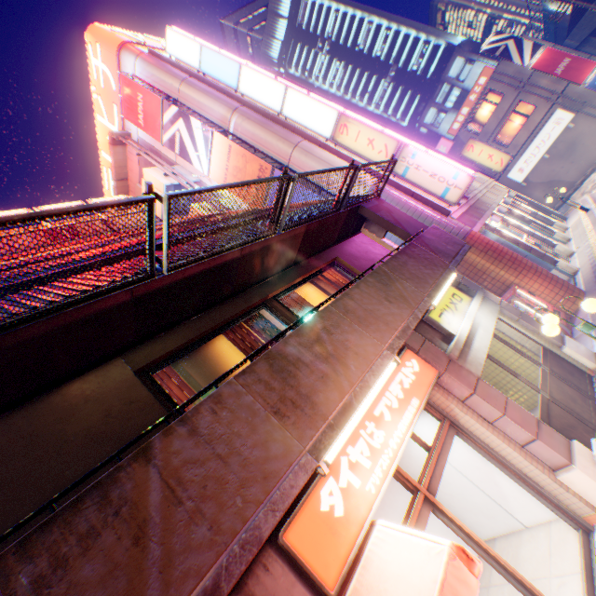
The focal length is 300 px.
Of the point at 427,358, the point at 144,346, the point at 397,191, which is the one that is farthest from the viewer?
the point at 397,191

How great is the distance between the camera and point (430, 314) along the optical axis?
276 inches

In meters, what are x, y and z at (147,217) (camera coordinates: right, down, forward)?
(-1.73, -0.93, 3.43)

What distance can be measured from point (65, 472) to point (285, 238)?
4.98 metres

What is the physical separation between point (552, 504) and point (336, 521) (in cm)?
439

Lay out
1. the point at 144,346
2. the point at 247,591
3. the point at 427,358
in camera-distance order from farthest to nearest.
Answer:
1. the point at 427,358
2. the point at 144,346
3. the point at 247,591

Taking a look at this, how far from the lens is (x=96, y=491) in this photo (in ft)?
7.29

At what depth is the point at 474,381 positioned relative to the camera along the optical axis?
5766 mm

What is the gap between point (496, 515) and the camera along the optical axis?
647cm

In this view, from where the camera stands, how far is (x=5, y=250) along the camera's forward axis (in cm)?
1239

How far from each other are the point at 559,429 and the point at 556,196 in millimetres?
32380

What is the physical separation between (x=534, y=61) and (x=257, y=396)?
127 feet

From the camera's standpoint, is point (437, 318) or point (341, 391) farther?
point (437, 318)

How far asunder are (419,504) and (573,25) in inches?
2044

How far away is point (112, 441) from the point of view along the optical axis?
3.63m

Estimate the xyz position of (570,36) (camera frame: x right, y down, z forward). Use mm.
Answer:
(30250, -29009, 33094)

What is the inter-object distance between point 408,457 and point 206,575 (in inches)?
260

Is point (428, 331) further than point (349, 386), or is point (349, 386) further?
point (428, 331)

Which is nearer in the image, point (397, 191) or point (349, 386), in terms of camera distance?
point (349, 386)

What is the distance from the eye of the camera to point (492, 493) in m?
6.32

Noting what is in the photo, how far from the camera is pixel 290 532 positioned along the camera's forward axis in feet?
10.6

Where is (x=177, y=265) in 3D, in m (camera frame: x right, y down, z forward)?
(-1.72, -0.46, 4.25)

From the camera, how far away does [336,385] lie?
11.7 feet
